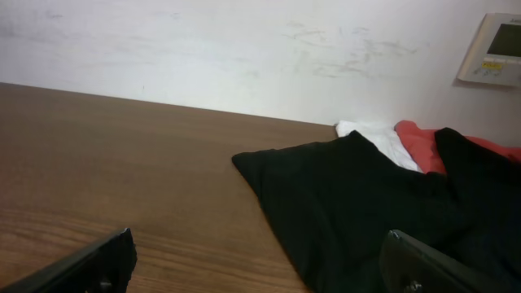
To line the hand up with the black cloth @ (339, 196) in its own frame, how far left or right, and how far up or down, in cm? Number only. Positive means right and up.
[11.7, -15.8]
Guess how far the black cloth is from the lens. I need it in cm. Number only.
38.7
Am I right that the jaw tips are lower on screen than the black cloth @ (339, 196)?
yes
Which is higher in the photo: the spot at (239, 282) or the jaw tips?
the jaw tips
